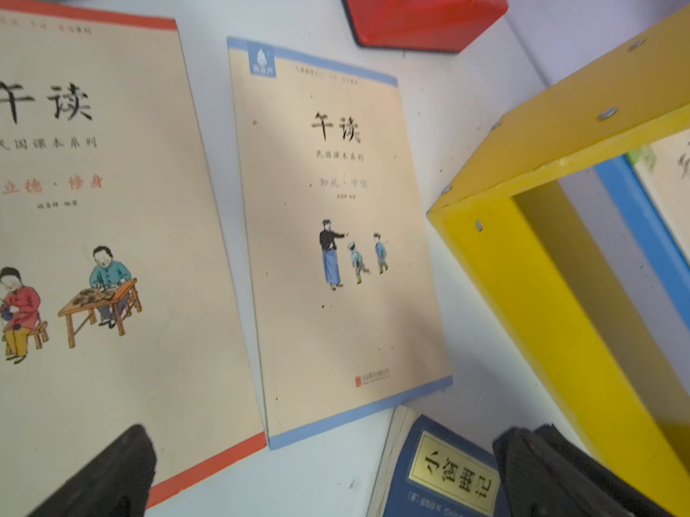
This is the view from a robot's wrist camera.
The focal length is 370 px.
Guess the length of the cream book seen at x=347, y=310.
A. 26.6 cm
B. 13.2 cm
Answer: A
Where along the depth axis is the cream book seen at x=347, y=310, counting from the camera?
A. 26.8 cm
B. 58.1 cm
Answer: A
